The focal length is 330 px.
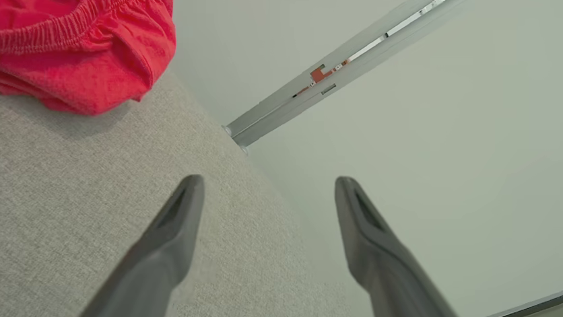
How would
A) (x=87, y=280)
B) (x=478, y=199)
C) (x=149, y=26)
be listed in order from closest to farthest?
(x=87, y=280) < (x=149, y=26) < (x=478, y=199)

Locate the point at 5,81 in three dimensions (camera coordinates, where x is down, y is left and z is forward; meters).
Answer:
(-0.048, 0.169, 0.188)

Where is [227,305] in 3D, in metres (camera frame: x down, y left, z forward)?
(0.124, 0.046, 0.270)

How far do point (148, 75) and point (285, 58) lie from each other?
1.681 feet

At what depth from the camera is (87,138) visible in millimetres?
236

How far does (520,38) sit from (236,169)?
65.3cm

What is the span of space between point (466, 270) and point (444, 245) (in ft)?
0.448

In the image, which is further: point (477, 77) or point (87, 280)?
point (477, 77)

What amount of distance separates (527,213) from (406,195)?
13.06 inches

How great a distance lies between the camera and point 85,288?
0.591ft

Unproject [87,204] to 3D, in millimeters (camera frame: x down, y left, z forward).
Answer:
(30, 128, 207)

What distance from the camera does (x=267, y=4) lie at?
656 millimetres

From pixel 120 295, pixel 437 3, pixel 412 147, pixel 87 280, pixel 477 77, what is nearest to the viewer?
pixel 120 295

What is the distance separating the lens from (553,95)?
742mm

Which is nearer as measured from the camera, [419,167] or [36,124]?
[36,124]

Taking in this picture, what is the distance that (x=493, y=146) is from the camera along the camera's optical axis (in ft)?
2.627

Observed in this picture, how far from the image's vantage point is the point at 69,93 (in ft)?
0.648

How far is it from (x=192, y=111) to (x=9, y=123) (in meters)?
0.224

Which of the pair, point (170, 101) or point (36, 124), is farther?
point (170, 101)

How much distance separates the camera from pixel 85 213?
0.203 meters

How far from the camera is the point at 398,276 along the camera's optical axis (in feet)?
0.242

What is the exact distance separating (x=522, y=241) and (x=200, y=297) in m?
1.018

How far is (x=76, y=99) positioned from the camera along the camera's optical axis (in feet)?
0.658
